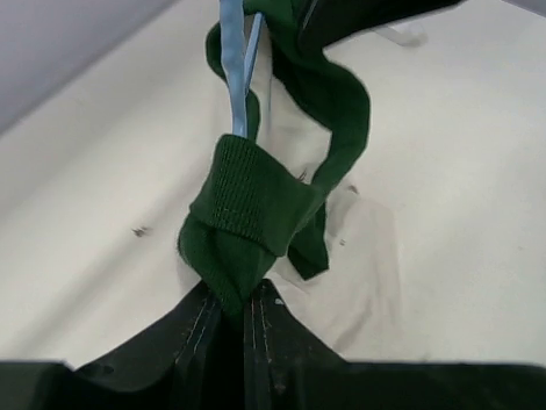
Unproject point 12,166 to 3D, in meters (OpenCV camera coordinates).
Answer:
(-0.339, -0.050, 0.577)

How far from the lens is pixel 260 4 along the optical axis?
22.8 centimetres

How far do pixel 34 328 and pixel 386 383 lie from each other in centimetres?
51.9

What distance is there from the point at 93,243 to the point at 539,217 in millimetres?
510

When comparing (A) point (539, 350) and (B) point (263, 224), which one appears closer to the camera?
(B) point (263, 224)

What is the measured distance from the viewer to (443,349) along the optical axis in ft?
1.467

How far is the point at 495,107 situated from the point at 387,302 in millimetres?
315

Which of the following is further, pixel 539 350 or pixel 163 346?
pixel 539 350

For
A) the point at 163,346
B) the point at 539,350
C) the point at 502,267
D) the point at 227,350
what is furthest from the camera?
the point at 502,267

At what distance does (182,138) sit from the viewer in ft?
1.946

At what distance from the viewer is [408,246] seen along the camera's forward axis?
1.660 ft

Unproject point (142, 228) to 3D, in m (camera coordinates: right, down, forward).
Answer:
(-0.153, 0.027, 0.525)

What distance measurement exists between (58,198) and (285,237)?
49.0cm

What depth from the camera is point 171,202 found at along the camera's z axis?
1.780ft

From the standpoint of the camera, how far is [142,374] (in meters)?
0.067

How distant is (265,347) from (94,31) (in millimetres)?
714

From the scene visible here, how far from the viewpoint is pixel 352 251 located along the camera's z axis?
50.0 cm

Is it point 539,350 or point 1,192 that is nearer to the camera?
point 539,350

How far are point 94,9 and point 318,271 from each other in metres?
0.505

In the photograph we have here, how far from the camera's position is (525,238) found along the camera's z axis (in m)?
0.509

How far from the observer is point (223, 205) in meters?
0.124

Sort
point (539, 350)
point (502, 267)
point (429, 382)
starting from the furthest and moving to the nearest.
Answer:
1. point (502, 267)
2. point (539, 350)
3. point (429, 382)

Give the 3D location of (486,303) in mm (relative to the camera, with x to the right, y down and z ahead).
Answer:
(220, 102, 470)
